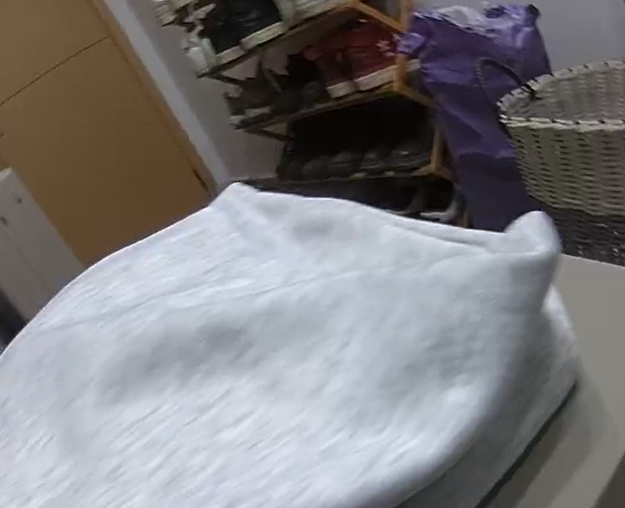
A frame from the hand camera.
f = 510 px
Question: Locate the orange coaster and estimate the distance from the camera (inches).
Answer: No orange coaster in view

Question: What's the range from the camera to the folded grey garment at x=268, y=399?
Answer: 6.5 inches

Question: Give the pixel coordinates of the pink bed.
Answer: Not found

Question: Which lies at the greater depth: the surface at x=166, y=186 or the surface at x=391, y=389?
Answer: The surface at x=166, y=186

